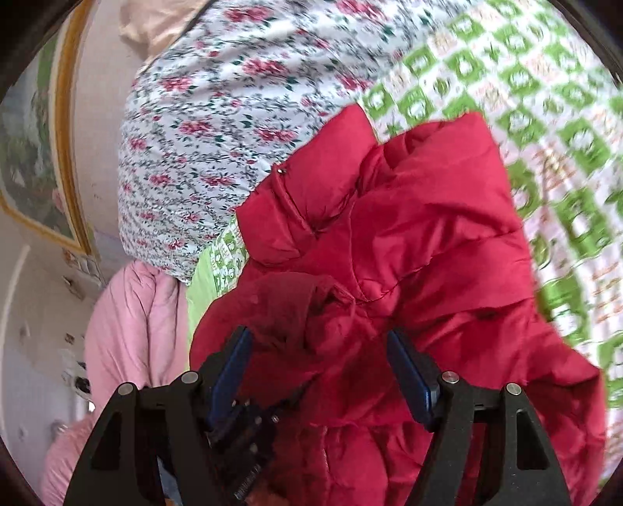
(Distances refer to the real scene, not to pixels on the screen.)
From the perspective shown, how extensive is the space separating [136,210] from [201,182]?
0.738ft

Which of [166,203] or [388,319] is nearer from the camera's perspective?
[388,319]

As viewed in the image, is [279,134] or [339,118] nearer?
[339,118]

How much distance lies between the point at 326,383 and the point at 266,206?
24.8 cm

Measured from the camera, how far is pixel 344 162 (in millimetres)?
224

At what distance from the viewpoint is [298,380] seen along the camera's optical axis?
0.172 metres

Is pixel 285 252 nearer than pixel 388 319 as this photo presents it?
No

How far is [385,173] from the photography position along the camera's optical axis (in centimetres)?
20.7

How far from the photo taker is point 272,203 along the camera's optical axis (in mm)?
321

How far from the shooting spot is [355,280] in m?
0.177

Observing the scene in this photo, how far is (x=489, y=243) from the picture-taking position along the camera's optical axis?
105 millimetres

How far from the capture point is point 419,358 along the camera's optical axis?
0.272 ft

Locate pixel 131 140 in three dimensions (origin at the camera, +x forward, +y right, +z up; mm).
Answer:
(294, -339, 231)

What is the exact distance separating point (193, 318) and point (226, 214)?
456 millimetres

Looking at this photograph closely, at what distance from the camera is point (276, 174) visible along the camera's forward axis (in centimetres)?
29.2

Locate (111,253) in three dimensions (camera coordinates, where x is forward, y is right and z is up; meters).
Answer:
(0.977, -1.152, 0.074)

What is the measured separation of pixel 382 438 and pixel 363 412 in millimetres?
35
